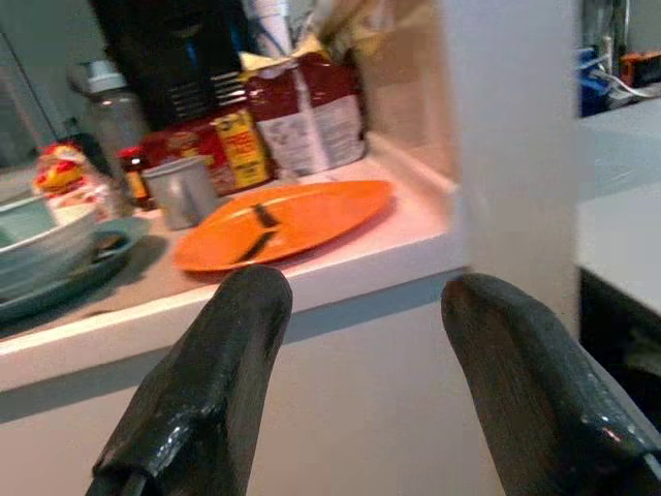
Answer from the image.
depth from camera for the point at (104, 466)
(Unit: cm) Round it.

5cm

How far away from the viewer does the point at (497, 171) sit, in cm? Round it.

32cm

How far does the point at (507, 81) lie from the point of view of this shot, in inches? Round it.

11in

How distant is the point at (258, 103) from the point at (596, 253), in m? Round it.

0.48m

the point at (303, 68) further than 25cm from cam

yes

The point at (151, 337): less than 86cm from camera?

yes

